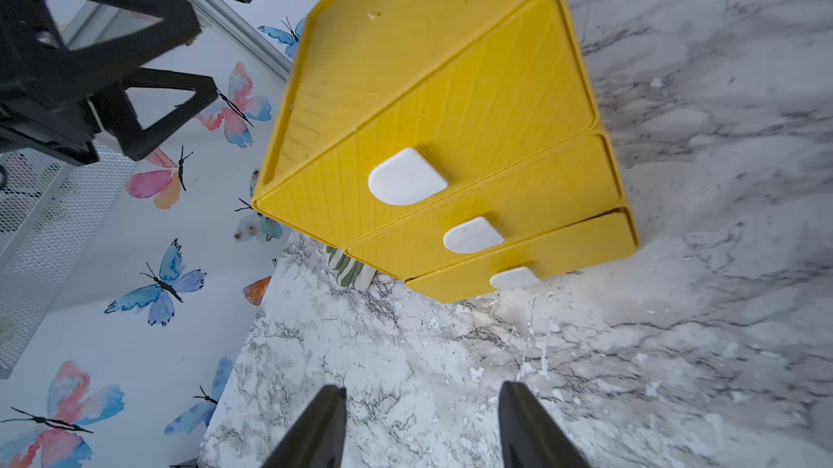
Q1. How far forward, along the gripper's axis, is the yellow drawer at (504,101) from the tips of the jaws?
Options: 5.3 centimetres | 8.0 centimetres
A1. 8.0 centimetres

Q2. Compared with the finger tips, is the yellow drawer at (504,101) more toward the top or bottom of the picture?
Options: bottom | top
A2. top

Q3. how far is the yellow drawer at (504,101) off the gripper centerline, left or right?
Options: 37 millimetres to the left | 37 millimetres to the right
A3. 37 millimetres to the right

